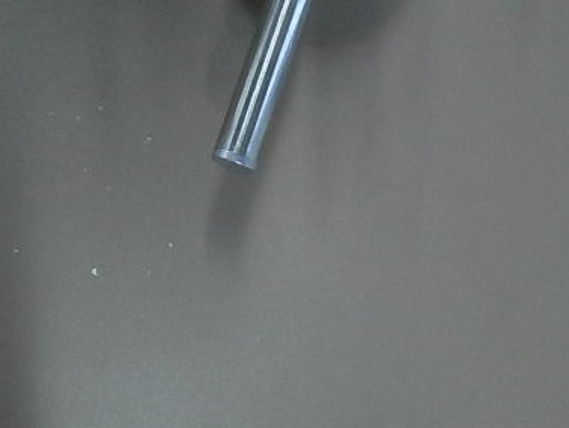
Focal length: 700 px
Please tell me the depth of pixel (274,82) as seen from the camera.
Somewhere near 27.8 cm.
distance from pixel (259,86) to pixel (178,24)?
Roughly 6.8 cm in a straight line.
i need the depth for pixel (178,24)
Depth: 31.8 cm.
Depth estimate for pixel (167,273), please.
I'd say 32.2 cm.
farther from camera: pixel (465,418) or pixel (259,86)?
Pixel (465,418).
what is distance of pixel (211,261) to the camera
Roughly 32.6 cm.
